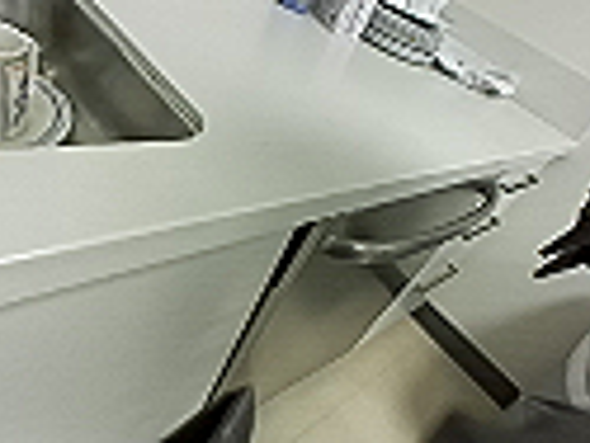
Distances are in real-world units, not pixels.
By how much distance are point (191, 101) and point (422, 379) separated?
4.584 feet

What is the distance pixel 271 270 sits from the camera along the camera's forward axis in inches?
21.70

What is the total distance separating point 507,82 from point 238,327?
1.107m

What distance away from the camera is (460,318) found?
159.2 cm

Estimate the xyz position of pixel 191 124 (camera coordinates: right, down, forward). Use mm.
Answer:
(-109, -102, 459)

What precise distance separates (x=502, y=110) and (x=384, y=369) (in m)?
0.934

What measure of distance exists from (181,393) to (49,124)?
42.4 cm

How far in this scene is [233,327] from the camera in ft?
1.996

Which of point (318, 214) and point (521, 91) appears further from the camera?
point (521, 91)

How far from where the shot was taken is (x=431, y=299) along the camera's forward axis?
65.10 inches

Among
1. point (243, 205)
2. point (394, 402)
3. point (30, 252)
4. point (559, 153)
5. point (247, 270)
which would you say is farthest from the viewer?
point (394, 402)

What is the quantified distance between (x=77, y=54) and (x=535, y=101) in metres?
1.242

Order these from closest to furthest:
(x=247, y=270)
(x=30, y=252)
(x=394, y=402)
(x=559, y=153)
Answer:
1. (x=30, y=252)
2. (x=247, y=270)
3. (x=559, y=153)
4. (x=394, y=402)

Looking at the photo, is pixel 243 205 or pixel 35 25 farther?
pixel 35 25

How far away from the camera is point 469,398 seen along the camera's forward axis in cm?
153.8

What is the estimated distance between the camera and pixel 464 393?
1547mm

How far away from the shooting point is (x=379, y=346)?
157.6 cm

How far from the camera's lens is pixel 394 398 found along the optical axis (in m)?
1.414

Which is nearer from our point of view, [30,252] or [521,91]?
[30,252]

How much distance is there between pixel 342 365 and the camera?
144.4cm

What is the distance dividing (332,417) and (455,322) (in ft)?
2.078

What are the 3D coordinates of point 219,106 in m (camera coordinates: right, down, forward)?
(-0.084, -0.130, 0.485)

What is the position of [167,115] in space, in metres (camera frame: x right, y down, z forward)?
(-0.139, -0.117, 0.479)
